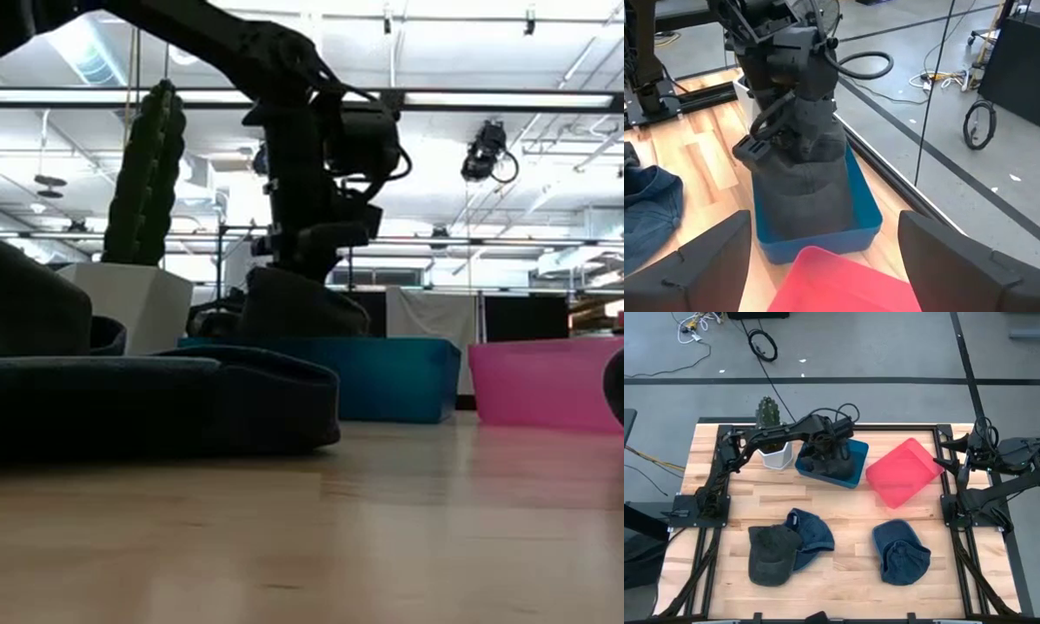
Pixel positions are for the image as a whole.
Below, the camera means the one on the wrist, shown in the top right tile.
[request] How far must the end effector move forward until its tips are level with the grey hat at pixel column 806, row 183? Report lengths in inches. Number only.
[reply] 13.6
